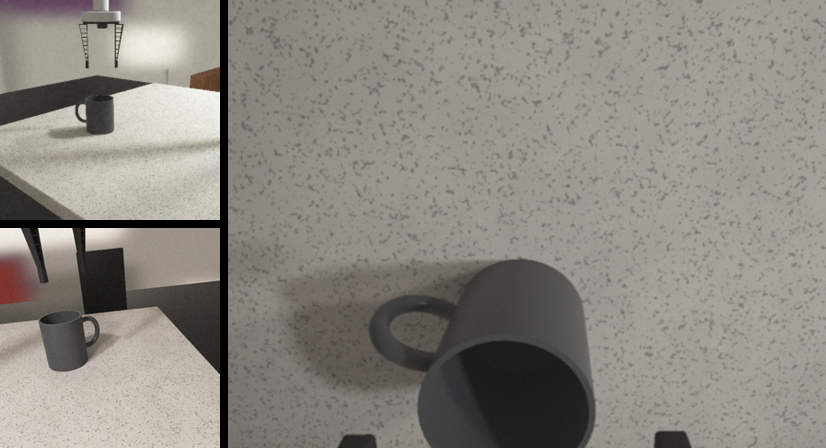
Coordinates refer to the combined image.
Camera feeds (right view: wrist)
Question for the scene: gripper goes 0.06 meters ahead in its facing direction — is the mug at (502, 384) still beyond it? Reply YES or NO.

YES

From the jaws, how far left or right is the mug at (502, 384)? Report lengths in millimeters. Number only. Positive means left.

20

